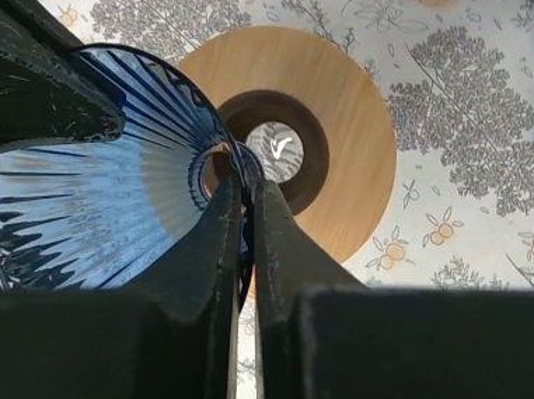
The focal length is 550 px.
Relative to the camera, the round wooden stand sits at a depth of 24.3 cm.
